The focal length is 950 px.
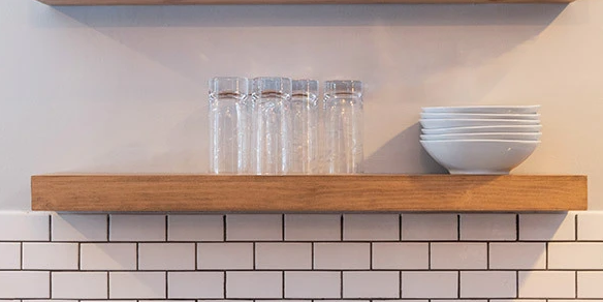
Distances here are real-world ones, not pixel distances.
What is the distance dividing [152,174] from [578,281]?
2.59ft

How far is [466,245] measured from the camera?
5.61 feet

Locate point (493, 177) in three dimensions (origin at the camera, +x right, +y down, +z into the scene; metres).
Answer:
(0.32, 0.04, 1.56)

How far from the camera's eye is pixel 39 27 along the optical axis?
68.8 inches

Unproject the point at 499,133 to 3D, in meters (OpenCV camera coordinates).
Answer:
(0.33, -0.03, 1.56)

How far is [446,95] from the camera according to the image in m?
1.73

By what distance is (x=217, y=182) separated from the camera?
156 centimetres

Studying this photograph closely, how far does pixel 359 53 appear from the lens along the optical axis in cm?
173

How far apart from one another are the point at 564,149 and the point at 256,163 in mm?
561

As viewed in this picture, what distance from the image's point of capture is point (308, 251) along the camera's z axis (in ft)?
5.63

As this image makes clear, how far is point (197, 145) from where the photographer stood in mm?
1740

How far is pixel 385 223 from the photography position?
171 centimetres

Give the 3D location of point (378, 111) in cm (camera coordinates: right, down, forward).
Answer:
(14, -7, 173)

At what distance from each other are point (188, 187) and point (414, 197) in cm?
37

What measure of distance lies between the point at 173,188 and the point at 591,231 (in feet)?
2.47

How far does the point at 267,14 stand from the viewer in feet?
5.70

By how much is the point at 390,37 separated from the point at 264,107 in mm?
273

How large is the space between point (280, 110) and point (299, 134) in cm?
6
